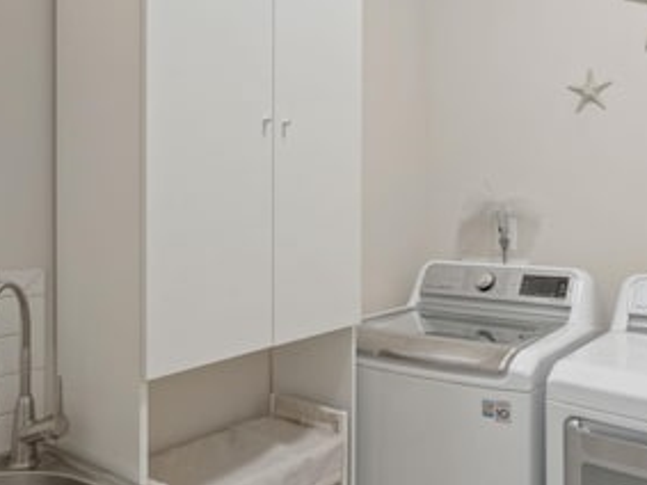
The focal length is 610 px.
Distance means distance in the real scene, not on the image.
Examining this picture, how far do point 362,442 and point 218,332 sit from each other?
2.33 ft

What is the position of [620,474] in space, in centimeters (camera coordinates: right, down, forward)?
(69, 53, 134)

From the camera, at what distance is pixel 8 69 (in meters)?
1.39

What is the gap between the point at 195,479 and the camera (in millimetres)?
1467

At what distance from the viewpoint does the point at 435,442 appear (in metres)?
1.65

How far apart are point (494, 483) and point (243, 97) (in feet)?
3.76

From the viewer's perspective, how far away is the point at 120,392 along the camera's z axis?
1.29 metres

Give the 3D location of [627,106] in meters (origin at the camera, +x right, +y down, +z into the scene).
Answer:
(1.10, -0.49, 2.06)

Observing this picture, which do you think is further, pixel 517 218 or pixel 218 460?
pixel 517 218

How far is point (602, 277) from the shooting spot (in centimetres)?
214

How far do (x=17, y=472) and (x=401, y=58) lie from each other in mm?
1946

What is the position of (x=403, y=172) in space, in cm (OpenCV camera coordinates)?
(35, -29, 250)

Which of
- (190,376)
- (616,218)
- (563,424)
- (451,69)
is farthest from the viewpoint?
(451,69)

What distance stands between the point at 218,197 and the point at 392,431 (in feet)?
2.85

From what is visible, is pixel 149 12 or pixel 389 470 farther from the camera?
pixel 389 470

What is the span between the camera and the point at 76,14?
1359 millimetres

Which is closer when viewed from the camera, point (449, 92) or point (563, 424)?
point (563, 424)

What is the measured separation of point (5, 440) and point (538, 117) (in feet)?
6.52

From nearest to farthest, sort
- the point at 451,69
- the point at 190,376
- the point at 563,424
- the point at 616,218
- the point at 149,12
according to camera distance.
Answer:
the point at 149,12, the point at 563,424, the point at 190,376, the point at 616,218, the point at 451,69

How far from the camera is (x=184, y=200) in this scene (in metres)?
1.27

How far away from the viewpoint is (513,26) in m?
2.34

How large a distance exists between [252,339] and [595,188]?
144cm

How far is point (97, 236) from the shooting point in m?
1.33
